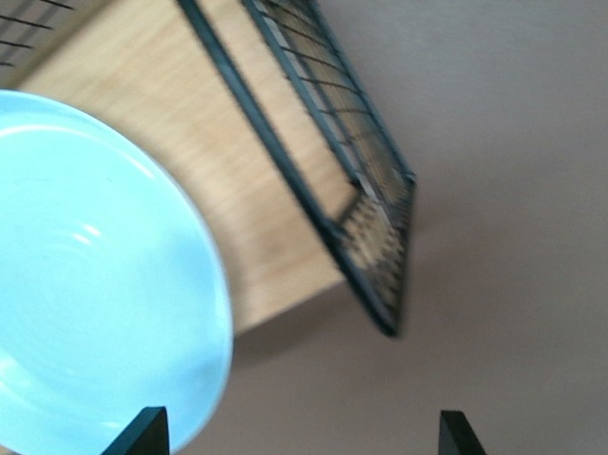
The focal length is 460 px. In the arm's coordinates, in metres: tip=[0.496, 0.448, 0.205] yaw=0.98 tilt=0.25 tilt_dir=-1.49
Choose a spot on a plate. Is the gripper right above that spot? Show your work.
Plate: pixel (93, 317)
Spot straight below the gripper: (376, 257)
Gap right in the picture ~ -0.122 m
Gap up in the picture ~ 0.011 m (measured parallel to the ground, though from here the point appears below the landing spot)
Picture right, in the arm's axes = (cos(yaw), sin(yaw)) = (cos(0.98), sin(0.98)) = (0.557, 0.830)
Picture up, in the arm's axes = (-sin(yaw), cos(yaw)) = (-0.830, 0.557)
Move = gap right * picture right + gap up * picture up = -0.122 * (0.557, 0.830) + 0.011 * (-0.830, 0.557) = (-0.077, -0.095) m
Target = tip + move = (0.496, 0.448) + (-0.077, -0.095) = (0.419, 0.353) m
Length of the move = sqrt((-0.077)**2 + (-0.095)**2) = 0.122 m
Lined up (within 0.02 m)? 0.122 >= 0.02, so no
